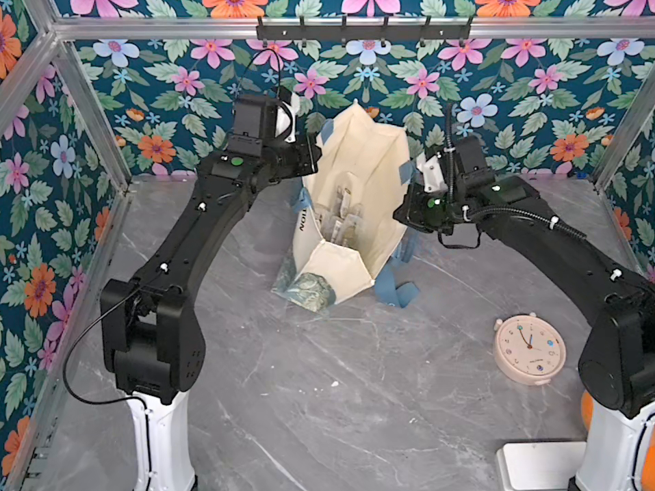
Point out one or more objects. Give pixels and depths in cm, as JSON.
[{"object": "pink round alarm clock", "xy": [530, 348], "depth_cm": 92.4}, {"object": "black hook rail", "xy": [302, 31], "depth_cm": 94.4}]
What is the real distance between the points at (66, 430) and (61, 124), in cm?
59.4
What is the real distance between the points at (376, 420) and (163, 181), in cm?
78.3
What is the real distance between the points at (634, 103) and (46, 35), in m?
1.202
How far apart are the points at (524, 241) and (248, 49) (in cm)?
66.9
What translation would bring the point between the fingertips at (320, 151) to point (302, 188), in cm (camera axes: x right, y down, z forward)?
-2.8, 7.0, -5.9
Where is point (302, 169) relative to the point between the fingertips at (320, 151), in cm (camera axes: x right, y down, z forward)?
-2.6, 4.3, -9.1
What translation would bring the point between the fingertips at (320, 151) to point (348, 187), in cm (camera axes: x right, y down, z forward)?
5.5, 4.7, 21.9
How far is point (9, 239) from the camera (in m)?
0.881
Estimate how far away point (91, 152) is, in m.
1.155
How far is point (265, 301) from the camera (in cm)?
101.9
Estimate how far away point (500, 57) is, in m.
1.022
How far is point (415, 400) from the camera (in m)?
0.895
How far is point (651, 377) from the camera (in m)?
0.519
